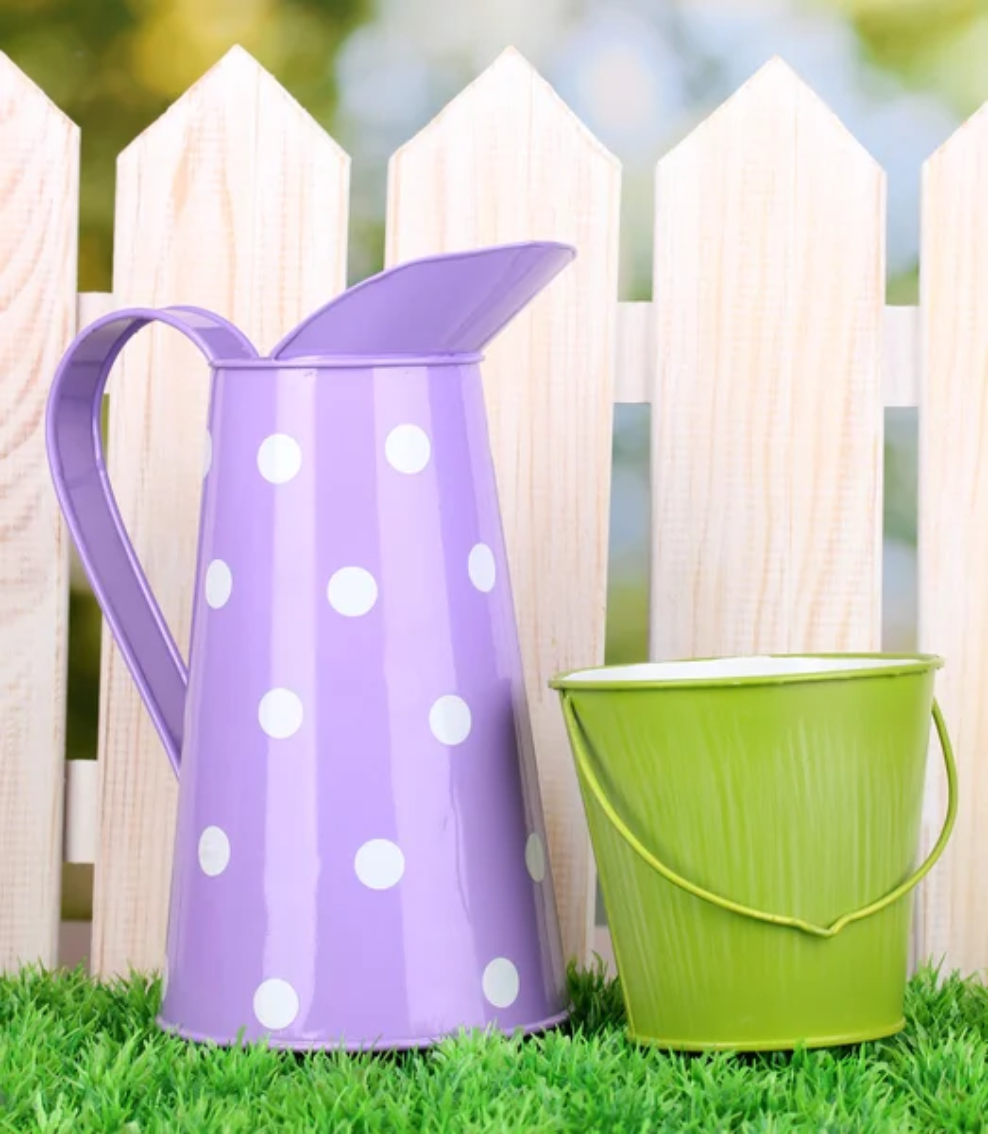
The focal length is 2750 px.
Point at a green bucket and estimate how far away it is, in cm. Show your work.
Pixel: (758, 840)
Edges: (750, 658), (769, 1048)
Apparent size = √((769 - 750)² + (1048 - 658)²) = 390 px
True size ≈ 12.9 cm
Distance from the camera = focal length · true size / apparent size = 2750 · 12.9 / 390 = 91.0 cm
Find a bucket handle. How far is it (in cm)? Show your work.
Pixel: (749, 910)
Edges: (601, 807), (937, 857)
Apparent size = √((937 - 601)² + (857 - 807)²) = 340 px
True size ≈ 11.4 cm
Distance from the camera = focal length · true size / apparent size = 2750 · 11.4 / 340 = 92.2 cm
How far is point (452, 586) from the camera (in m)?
0.959
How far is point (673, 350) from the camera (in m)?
1.111
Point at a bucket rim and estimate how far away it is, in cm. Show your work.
Pixel: (741, 681)
Edges: (552, 681), (941, 662)
Apparent size = √((941 - 552)² + (681 - 662)²) = 389 px
True size ≈ 13.1 cm
Distance from the camera = focal length · true size / apparent size = 2750 · 13.1 / 389 = 92.6 cm
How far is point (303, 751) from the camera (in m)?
0.943
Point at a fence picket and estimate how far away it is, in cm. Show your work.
Pixel: (252, 269)
Edges: (101, 972), (244, 57)
Apparent size = √((244 - 101)² + (972 - 57)²) = 926 px
True size ≈ 37.7 cm
Distance from the camera = focal length · true size / apparent size = 2750 · 37.7 / 926 = 112.0 cm
